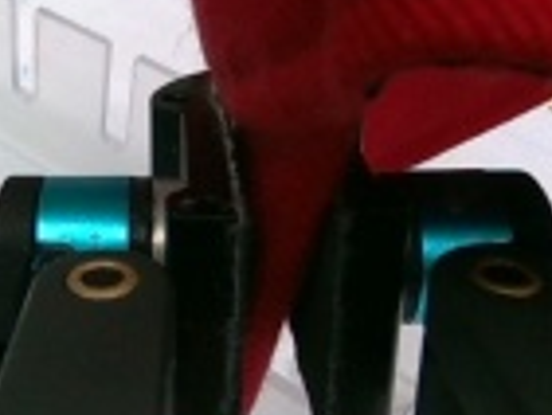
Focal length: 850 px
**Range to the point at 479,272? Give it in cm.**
7.8 cm

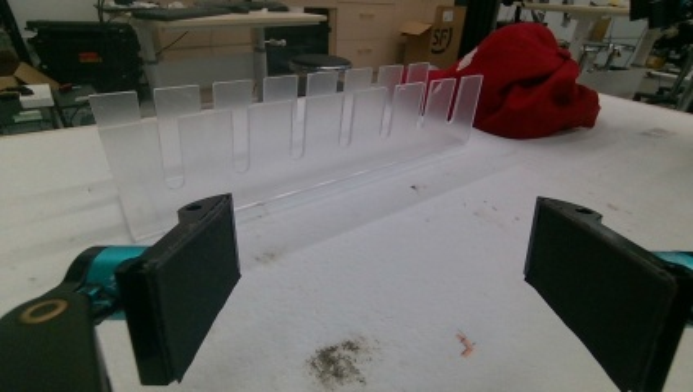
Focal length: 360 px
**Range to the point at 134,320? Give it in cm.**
6.3 cm

